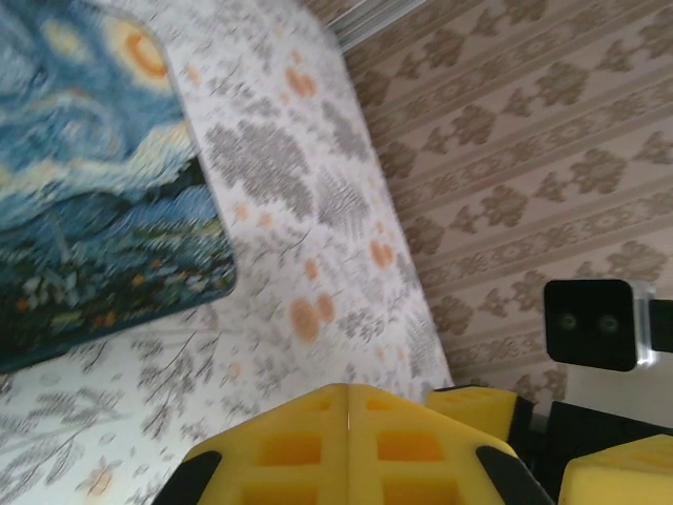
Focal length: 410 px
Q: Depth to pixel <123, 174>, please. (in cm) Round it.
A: 15 cm.
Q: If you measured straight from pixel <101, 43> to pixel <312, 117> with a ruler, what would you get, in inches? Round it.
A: 14 in.
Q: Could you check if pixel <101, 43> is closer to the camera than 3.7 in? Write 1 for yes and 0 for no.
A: 0
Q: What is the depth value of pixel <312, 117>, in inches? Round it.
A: 20 in.
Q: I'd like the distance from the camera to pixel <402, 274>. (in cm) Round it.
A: 60 cm.
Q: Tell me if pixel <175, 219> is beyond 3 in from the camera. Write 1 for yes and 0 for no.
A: 1
